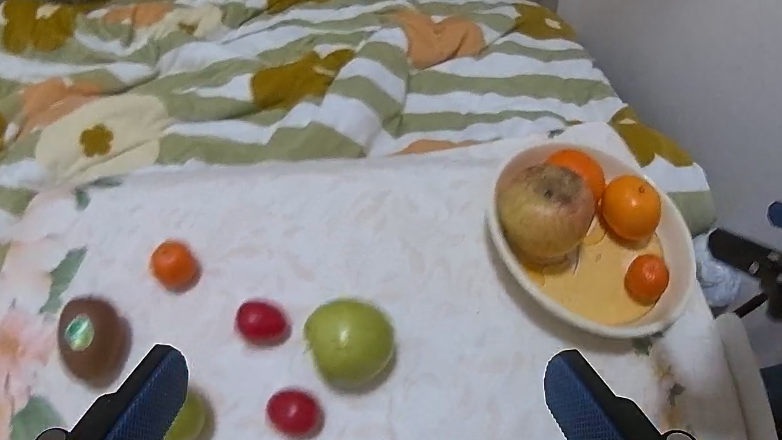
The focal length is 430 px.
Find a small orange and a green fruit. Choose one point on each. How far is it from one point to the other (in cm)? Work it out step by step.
Small orange: pixel (630, 200), depth ≈ 30.9 cm
Green fruit: pixel (350, 337), depth ≈ 24.0 cm
Difference across the image ≈ 24.6 cm
Depth difference = 30.9 - 24.0 = 6.9 cm
Total distance = √(difference across the image² + depth difference²) = √(24.6² + 6.9²) = 25.5 cm
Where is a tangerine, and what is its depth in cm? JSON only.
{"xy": [173, 265], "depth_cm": 28.8}
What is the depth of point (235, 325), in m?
0.271
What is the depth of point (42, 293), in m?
0.290
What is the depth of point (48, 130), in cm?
63.1
